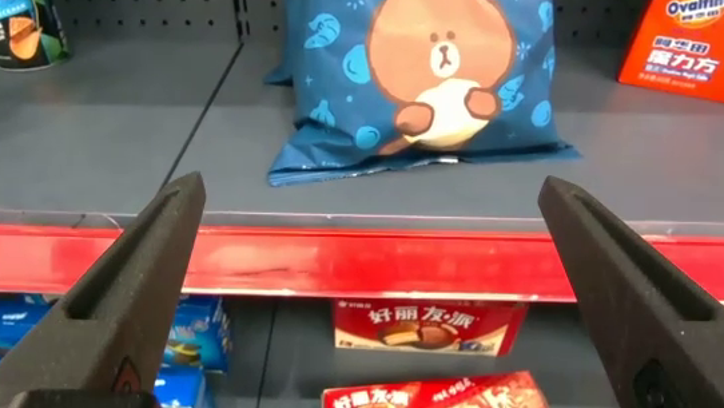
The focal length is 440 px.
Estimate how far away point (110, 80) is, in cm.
40.1
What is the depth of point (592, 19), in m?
0.459
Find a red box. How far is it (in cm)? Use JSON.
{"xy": [448, 327], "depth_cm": 61.1}
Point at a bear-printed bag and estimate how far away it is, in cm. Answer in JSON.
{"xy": [418, 66], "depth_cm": 26.5}
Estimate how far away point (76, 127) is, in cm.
33.9
